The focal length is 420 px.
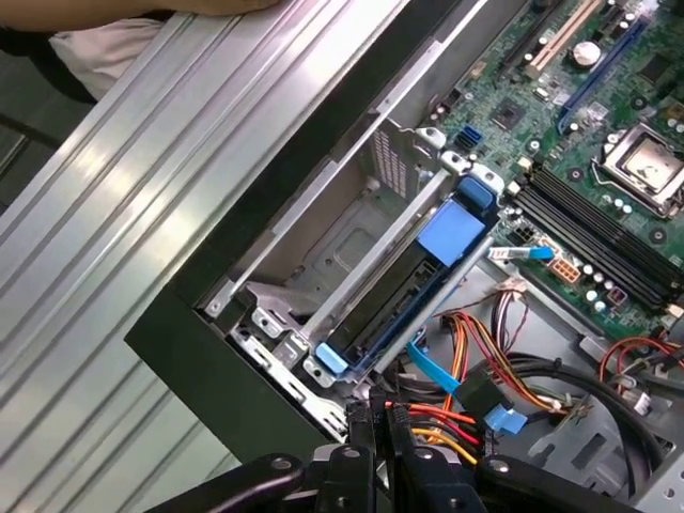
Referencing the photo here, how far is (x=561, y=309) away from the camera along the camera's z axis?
1.084ft

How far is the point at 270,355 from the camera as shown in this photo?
19.9 centimetres

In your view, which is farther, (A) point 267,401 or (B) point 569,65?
(B) point 569,65

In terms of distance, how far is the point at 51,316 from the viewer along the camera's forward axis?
40.7cm

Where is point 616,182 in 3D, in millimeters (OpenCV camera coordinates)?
(214, -62, 327)

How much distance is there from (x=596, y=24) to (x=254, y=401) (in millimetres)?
384

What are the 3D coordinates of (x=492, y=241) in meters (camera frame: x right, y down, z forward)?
(0.075, -0.010, 0.209)

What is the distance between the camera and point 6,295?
41.5cm

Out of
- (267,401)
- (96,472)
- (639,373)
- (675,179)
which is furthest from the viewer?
(96,472)

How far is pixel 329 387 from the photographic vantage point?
8.11 inches

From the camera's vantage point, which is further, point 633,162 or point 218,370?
point 633,162

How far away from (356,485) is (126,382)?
1.194 ft

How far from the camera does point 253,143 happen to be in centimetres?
39.3

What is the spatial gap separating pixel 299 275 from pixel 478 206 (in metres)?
0.196

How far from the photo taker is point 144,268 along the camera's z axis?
0.398 meters

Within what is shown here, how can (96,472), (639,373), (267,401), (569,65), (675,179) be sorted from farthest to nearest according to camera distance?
(96,472) → (569,65) → (675,179) → (639,373) → (267,401)

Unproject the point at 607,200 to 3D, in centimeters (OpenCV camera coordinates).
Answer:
(20.7, -4.8, 32.6)

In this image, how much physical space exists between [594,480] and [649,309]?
131 mm

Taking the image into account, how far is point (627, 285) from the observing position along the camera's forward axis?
0.312 m

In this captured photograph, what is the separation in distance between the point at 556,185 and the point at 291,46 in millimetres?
268

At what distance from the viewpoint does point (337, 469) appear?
0.340 ft

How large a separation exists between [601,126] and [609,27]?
82mm
